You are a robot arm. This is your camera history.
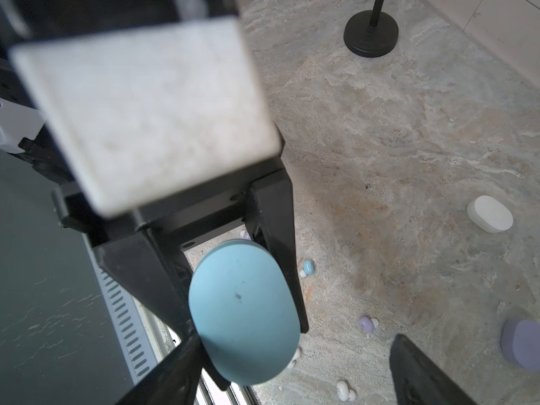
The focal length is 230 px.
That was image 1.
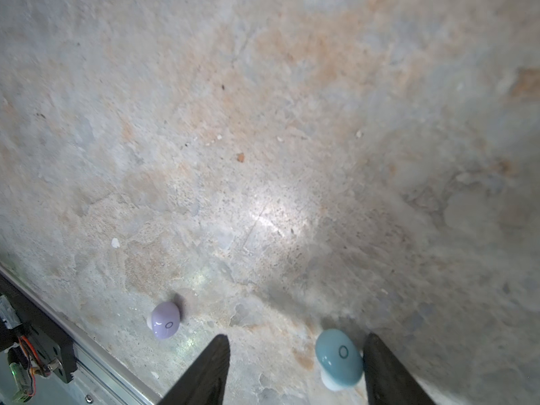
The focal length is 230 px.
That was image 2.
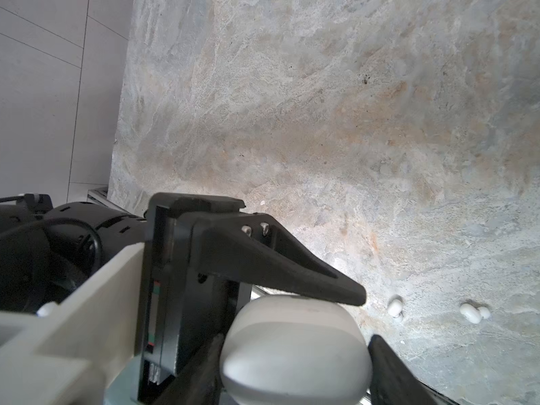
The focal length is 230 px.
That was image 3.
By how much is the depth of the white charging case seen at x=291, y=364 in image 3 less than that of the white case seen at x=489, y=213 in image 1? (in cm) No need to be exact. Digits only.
27
